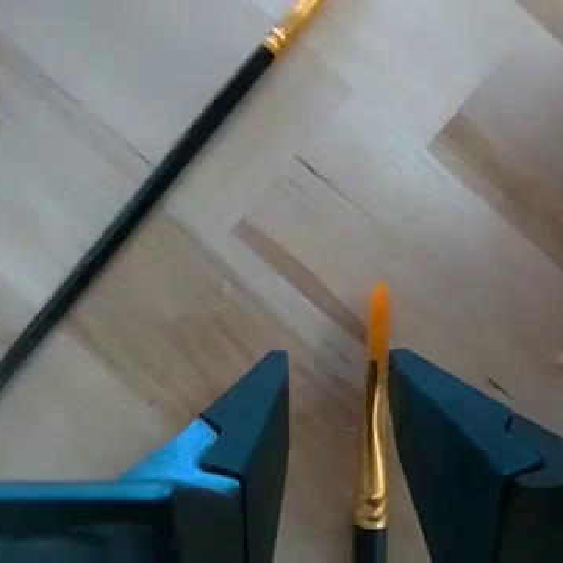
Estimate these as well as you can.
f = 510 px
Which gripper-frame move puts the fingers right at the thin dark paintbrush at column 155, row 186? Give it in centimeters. Left 4.5 centimetres / up 3.5 centimetres / forward 2.5 centimetres.
